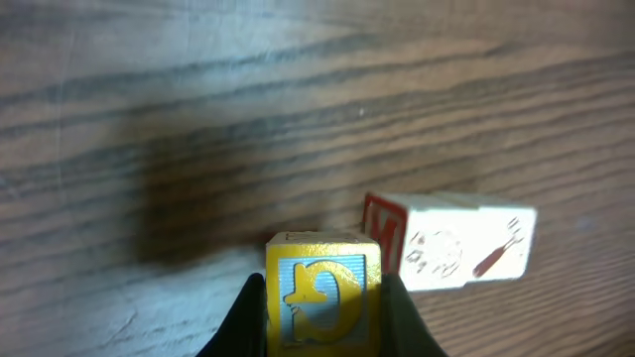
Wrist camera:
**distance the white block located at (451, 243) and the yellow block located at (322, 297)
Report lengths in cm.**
5.8 centimetres.

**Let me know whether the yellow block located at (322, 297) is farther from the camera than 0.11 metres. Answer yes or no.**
No.

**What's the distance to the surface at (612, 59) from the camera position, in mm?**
168 millimetres.

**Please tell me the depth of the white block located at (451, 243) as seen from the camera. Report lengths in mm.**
112 millimetres.

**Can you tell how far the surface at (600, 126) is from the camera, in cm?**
17.4 centimetres.

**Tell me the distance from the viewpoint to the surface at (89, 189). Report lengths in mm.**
100 millimetres.

